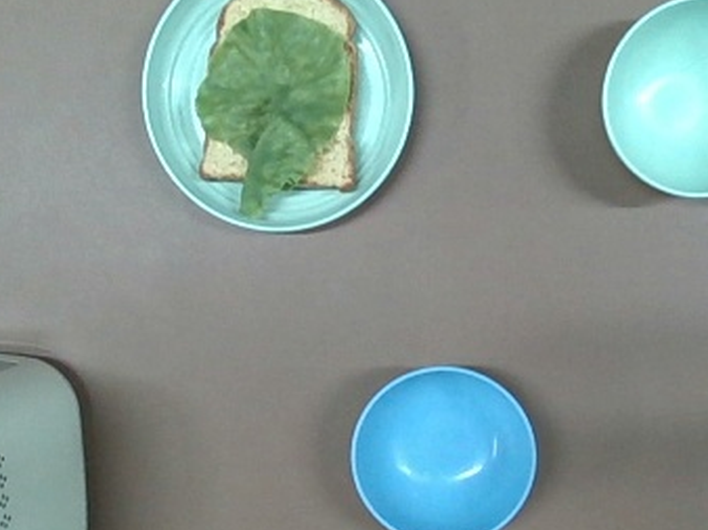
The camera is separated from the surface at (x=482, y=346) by 631 mm.
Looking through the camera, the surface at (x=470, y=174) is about 626 mm away.
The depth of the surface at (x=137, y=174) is 646 mm.
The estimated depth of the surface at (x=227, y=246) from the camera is 643 mm.
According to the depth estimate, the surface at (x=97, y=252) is 650 mm from the camera.
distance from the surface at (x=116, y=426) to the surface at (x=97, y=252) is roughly 140 mm
